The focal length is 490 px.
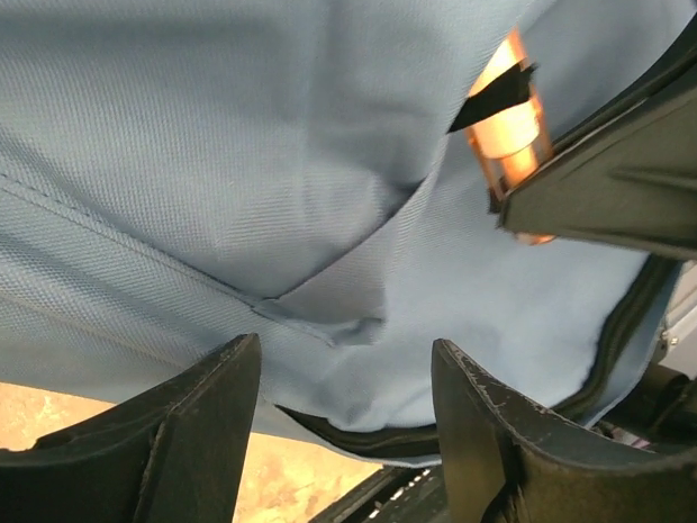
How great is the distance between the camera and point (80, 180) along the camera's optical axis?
12.5 cm

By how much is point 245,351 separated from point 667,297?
271 mm

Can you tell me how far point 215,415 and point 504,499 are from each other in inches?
2.46

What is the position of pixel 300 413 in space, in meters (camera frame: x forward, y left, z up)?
(0.178, 0.017, -0.056)

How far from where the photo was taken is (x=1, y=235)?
4.85 inches

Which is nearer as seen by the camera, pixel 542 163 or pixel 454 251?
pixel 542 163

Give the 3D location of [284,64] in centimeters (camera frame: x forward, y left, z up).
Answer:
(11.1, 1.4, 4.5)

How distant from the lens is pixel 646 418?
1.173ft

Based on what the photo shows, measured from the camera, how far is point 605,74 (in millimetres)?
231

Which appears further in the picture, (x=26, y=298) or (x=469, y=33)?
(x=26, y=298)

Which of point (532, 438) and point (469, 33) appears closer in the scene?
point (532, 438)

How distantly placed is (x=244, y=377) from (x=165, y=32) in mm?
83

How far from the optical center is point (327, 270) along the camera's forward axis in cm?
14.9

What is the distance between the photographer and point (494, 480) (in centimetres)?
7.4

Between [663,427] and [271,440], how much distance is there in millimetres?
282

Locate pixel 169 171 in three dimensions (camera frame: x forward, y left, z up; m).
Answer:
(0.128, 0.046, 0.023)

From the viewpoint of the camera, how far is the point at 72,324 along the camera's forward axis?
0.134 metres

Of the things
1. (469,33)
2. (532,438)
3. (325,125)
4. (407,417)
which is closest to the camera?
(532,438)

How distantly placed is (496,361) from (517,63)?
6.63 inches

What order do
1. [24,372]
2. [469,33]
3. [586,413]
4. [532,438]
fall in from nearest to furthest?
1. [532,438]
2. [469,33]
3. [24,372]
4. [586,413]

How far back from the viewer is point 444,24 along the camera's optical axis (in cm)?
10.1

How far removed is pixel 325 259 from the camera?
5.79 inches

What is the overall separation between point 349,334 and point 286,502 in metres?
0.169
